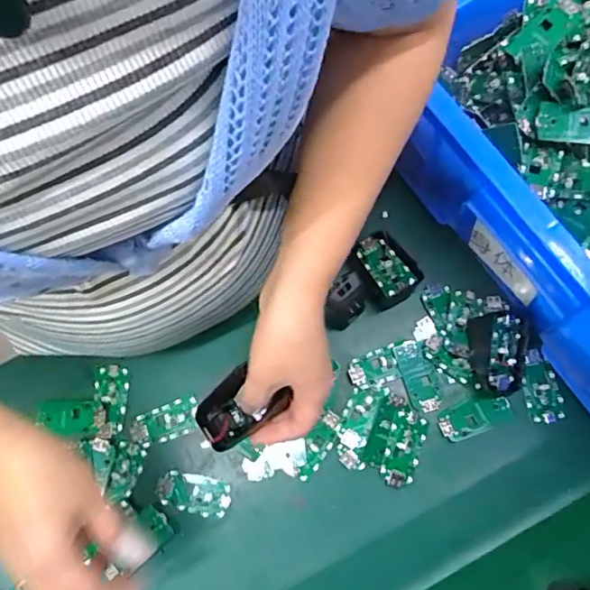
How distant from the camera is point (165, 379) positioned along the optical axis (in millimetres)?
487

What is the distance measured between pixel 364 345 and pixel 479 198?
168mm

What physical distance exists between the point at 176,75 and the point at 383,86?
0.545ft

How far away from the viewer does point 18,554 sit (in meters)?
0.30

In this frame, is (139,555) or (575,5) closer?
(139,555)

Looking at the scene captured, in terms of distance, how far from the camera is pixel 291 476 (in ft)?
1.49

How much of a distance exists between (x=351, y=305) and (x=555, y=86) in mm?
246

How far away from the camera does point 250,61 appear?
17.8 centimetres

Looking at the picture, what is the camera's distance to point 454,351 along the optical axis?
1.531ft

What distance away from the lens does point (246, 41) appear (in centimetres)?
17.4

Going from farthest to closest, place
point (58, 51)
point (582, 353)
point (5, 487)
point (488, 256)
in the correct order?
1. point (488, 256)
2. point (582, 353)
3. point (5, 487)
4. point (58, 51)

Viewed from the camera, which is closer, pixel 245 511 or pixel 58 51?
pixel 58 51

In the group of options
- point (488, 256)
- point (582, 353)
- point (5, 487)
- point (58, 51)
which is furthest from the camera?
point (488, 256)

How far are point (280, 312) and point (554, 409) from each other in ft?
0.95

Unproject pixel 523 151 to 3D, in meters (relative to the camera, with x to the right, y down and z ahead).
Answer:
(0.191, -0.120, 0.430)

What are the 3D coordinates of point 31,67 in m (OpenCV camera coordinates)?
(-0.084, -0.072, 0.163)

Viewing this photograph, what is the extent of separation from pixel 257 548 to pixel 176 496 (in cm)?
8.4

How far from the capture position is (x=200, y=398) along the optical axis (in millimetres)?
479

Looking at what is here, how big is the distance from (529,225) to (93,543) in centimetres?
35.7

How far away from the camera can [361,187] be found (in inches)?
12.45

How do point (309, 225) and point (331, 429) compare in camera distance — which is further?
point (331, 429)

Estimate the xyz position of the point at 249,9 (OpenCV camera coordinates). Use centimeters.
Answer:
(-1.5, -9.2, 16.6)

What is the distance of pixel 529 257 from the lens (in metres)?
0.39
